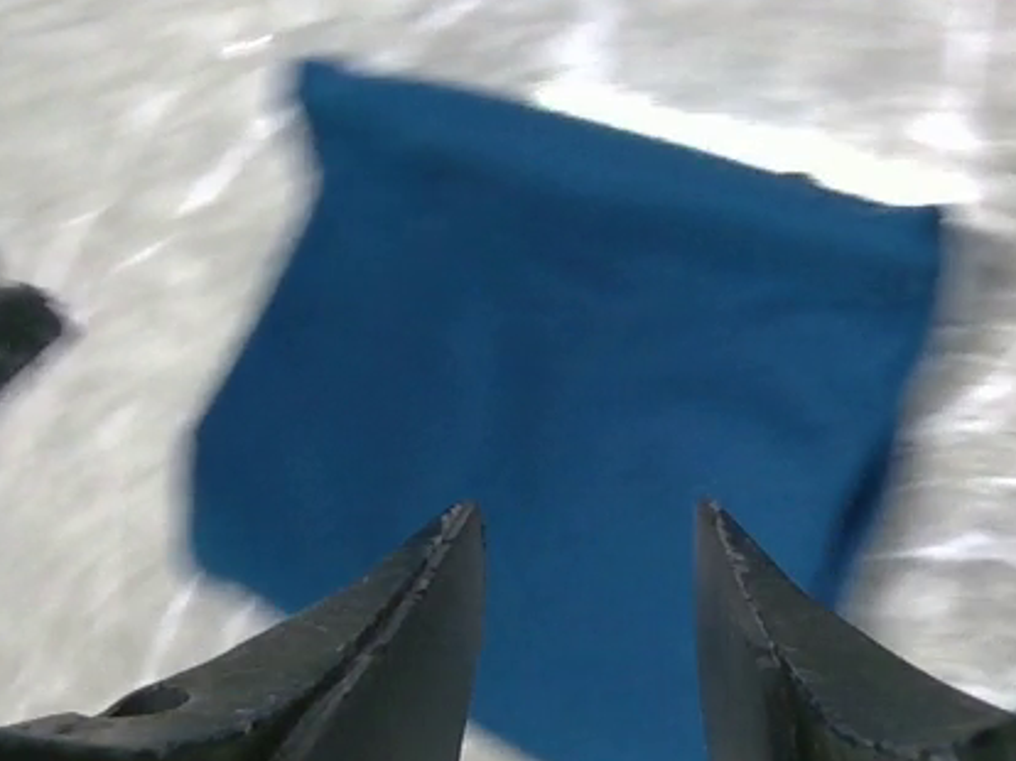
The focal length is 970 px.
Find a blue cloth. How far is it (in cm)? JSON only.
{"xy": [563, 322], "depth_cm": 27.3}
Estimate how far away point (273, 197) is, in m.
0.36
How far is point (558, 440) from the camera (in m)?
0.27
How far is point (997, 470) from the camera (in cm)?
25.7
